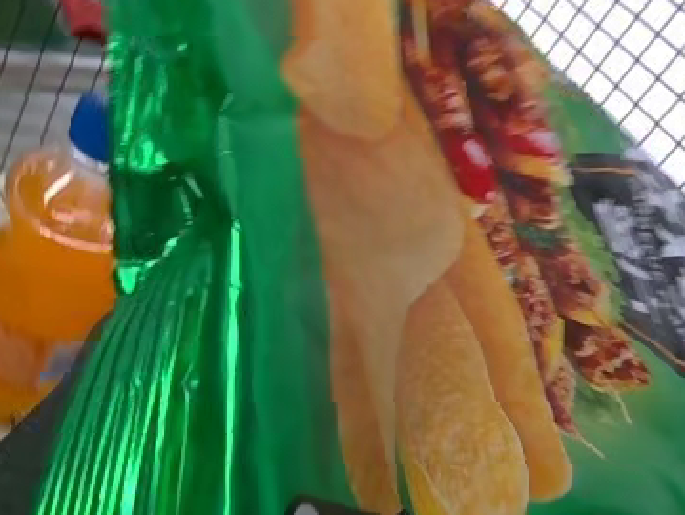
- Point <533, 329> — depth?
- roughly 118 millimetres
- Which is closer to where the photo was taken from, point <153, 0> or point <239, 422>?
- point <239, 422>
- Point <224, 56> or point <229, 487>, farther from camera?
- point <224, 56>
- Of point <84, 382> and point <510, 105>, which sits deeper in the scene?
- point <510, 105>
